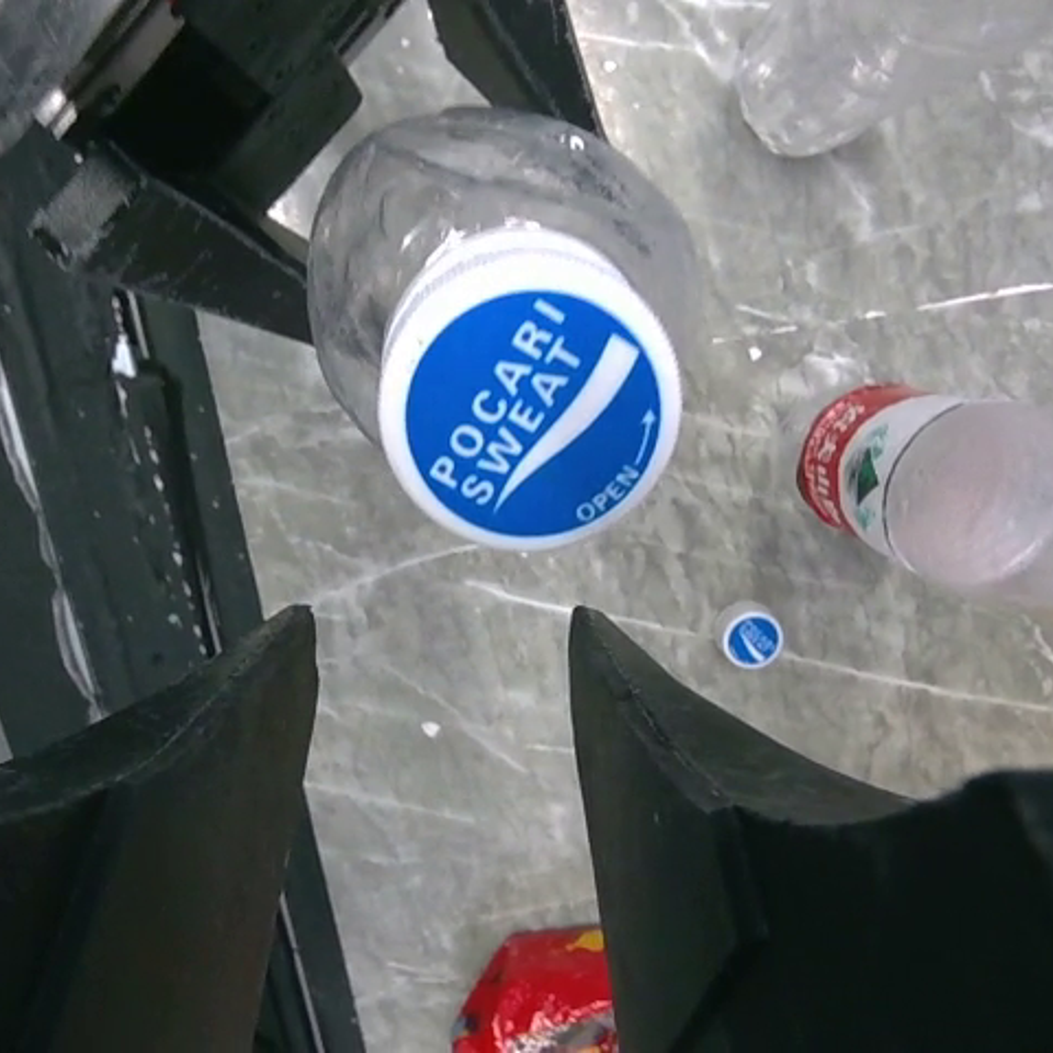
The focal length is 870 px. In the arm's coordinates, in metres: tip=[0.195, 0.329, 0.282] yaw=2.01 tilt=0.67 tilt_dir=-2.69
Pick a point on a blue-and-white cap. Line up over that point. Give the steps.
Blue-and-white cap: at (529, 371)
Where the gripper would land: (475, 446)
Error right in the picture: about 0.013 m
Error up in the picture: about 0.046 m
Picture right, in the arm's axes = (cos(yaw), sin(yaw)) = (cos(2.01), sin(2.01)) = (-0.425, 0.905)
Picture up, in the arm's axes = (-sin(yaw), cos(yaw)) = (-0.905, -0.425)
Move = error right * picture right + error up * picture up = 0.013 * (-0.425, 0.905) + 0.046 * (-0.905, -0.425) = (-0.047, -0.008) m
New position = tip + move = (0.195, 0.329) + (-0.047, -0.008) = (0.148, 0.321) m
Length of the move = sqrt((-0.047)^2 + (-0.008)^2) = 0.048 m
Lined up to begin with (within 0.02 m)? 0.048 >= 0.02, so no
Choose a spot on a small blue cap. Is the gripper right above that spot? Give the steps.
Small blue cap: at (749, 630)
Where the gripper would land: (475, 446)
Error right in the picture: about 0.132 m
Error up in the picture: about -0.088 m
Picture right, in the arm's axes = (cos(yaw), sin(yaw)) = (cos(2.01), sin(2.01)) = (-0.425, 0.905)
Picture up, in the arm's axes = (-sin(yaw), cos(yaw)) = (-0.905, -0.425)
Move = error right * picture right + error up * picture up = 0.132 * (-0.425, 0.905) + (-0.088) * (-0.905, -0.425) = (0.024, 0.157) m
New position = tip + move = (0.195, 0.329) + (0.024, 0.157) = (0.219, 0.486) m
Length of the move = sqrt(0.024^2 + 0.157^2) = 0.159 m
Lined up (within 0.02 m)? 0.159 >= 0.02, so no
